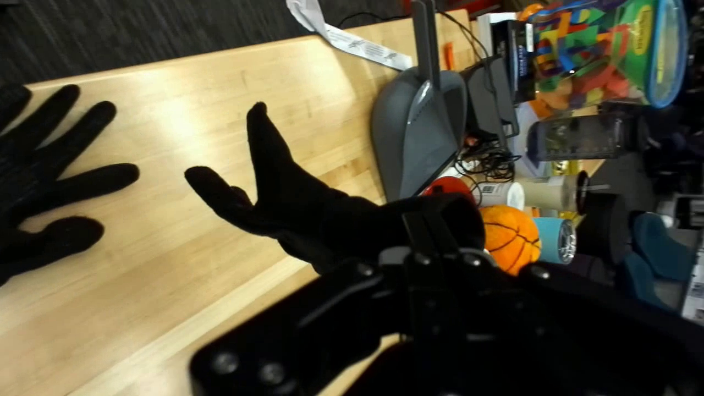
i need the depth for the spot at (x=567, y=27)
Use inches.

31.7

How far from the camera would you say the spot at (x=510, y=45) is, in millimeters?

795

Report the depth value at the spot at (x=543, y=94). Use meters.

0.904

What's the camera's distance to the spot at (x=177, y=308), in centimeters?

42.3

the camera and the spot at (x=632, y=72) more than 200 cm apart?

No

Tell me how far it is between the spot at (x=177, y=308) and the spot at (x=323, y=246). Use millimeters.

300

